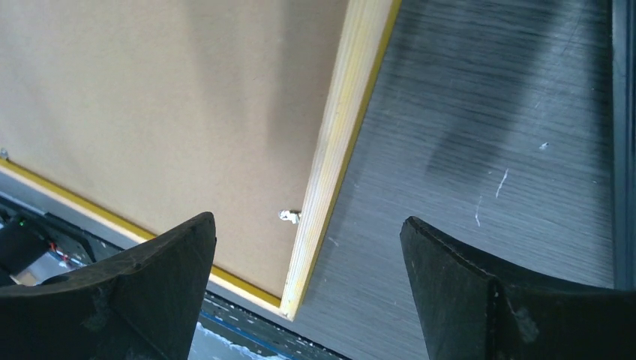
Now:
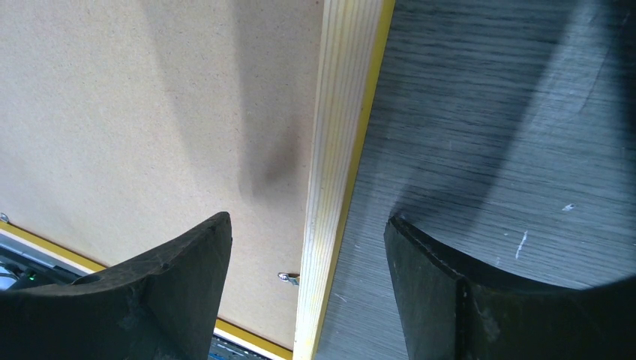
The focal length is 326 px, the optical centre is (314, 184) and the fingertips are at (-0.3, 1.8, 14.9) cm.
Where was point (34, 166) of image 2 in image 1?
[49, 94]
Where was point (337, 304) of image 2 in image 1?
[329, 249]
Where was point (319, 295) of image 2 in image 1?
[313, 242]
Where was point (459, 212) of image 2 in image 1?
[452, 150]
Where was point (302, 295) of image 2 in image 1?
[298, 241]
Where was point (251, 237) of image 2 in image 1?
[260, 171]
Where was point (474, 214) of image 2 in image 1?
[464, 153]
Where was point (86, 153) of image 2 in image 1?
[108, 80]
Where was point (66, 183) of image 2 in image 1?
[80, 114]
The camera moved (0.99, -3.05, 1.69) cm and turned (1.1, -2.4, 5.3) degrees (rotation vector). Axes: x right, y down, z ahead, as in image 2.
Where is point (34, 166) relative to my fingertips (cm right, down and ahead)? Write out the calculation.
Same point in image 1: (49, 94)
Lens distortion: small
Corrected for the turn = (49, 94) rotated by (-1.1, 2.4, -5.3) degrees = (65, 127)
Shift in y = 127 - 166 = -39 px
Pixels from centre = 127 - 184 = -57 px
Depth = (focal length · move down - pixels from centre · move ahead) / shift = (326 · (-3.05) - (-57) · 1.69) / (-39) = (-994.3 - (-96.33)) / (-39) = -897.97 / (-39) = 23.0 cm
Right of the camera ≈ -20.1 cm
Down from the camera ≈ -1.3 cm
Offset = (right, down, depth) - fingertips = (-20.1, -1.3, 23.0) - (-0.3, 1.8, 14.9) = (-19.8, -3.1, 8.1) cm
Is that point where the fingertips would close? no
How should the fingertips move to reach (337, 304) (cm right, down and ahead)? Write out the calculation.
Same point in image 1: (329, 249)
Lens distortion: small
Corrected for the turn = (329, 249) rotated by (-1.1, 2.4, -5.3) degrees = (349, 253)
Shift in y = 253 - 304 = -51 px
Pixels from centre = 253 - 184 = 69 px
Depth = (focal length · move down - pixels from centre · move ahead) / shift = (326 · (-3.05) - 69 · 1.69) / (-51) = (-994.3 - 116.61) / (-51) = -1110.91 / (-51) = 21.8 cm
Right of the camera = (x - centre x) · depth / focal length = (337 - 314) · 21.8 / 326 = 1.5 cm
Down from the camera = (y - centre y) · depth / focal length = (304 - 184) · 21.8 / 326 = 8.0 cm
Offset = (right, down, depth) - fingertips = (1.5, 8.0, 21.8) - (-0.3, 1.8, 14.9) = (1.8, 6.2, 6.9) cm
Is that point where the fingertips would close? no
